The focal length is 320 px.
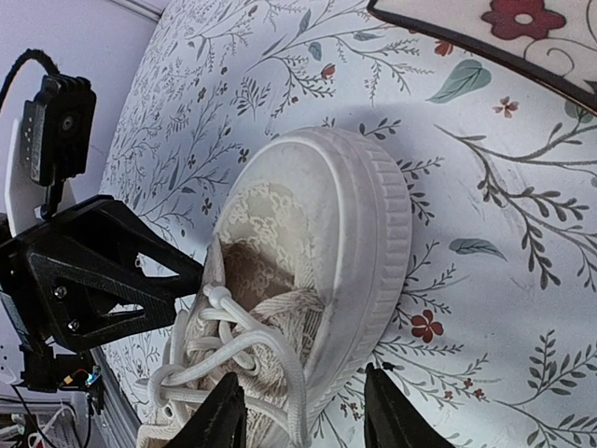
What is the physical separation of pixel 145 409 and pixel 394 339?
1.000ft

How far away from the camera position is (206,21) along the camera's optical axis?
361 mm

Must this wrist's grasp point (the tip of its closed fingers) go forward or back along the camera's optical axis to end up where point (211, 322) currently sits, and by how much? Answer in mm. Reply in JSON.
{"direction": "forward", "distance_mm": 39}

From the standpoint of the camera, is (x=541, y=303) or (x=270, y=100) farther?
(x=270, y=100)

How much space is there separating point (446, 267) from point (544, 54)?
9.9cm

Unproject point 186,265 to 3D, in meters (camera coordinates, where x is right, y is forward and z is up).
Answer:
(-0.058, 0.155, -0.022)

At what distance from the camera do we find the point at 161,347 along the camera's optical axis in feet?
0.89

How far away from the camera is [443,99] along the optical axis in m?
0.13

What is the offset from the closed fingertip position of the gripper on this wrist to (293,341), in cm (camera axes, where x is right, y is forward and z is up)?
(-0.4, 1.6, 1.0)

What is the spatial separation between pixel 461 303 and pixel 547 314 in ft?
0.12

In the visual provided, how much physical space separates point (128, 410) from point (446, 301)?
413 millimetres

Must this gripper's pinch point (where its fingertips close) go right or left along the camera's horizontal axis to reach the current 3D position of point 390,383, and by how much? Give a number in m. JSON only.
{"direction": "right", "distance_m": 0.024}

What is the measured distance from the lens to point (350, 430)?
13.4 centimetres

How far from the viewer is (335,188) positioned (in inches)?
4.32

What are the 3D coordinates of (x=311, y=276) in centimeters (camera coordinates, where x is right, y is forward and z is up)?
(0.4, 11.1, -1.9)

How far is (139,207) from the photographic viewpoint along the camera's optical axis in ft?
1.21

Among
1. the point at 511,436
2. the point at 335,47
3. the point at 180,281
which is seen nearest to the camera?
the point at 511,436

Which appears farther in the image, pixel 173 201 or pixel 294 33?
pixel 173 201

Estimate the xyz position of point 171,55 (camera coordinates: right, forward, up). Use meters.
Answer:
(-0.202, 0.426, 0.262)

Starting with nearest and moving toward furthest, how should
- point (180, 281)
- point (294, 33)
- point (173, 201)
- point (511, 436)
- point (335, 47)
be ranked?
point (511, 436) → point (180, 281) → point (335, 47) → point (294, 33) → point (173, 201)

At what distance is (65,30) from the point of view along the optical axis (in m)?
0.48

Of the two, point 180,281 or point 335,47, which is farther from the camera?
point 335,47

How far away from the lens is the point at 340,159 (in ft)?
0.37

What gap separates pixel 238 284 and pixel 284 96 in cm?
13.3

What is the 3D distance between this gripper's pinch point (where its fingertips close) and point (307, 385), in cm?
2.0

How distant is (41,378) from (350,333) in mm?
552

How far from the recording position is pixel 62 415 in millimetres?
563
